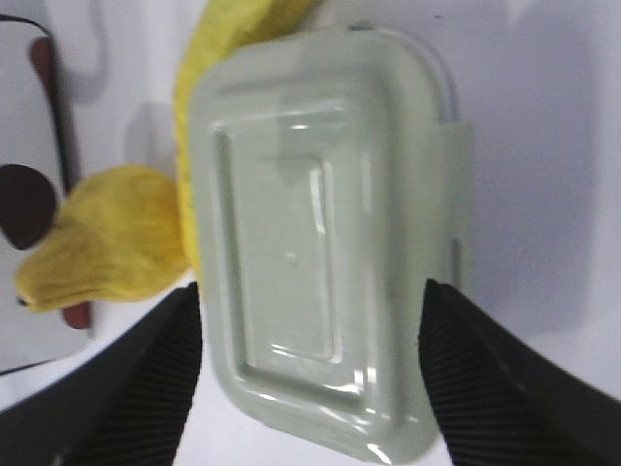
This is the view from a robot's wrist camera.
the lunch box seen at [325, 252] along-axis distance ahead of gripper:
4.3cm
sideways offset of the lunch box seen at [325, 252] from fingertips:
0.7cm right
